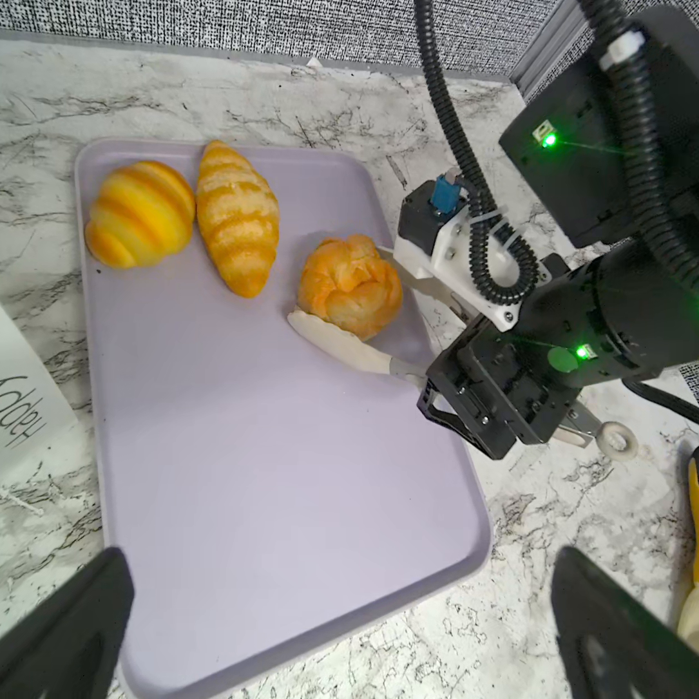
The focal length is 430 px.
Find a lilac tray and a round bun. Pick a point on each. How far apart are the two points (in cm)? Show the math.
Lilac tray: pixel (268, 464), depth ~ 30.9 cm
Round bun: pixel (350, 285), depth ~ 34.5 cm
Gap across the image ~ 13.7 cm
Depth gap = 34.5 - 30.9 = 3.6 cm
Distance = sqrt(gap across the image**2 + depth gap**2) = sqrt(13.7**2 + 3.6**2) = 14.2 cm
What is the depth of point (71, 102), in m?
0.37
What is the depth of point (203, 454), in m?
0.30
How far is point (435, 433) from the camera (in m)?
0.37
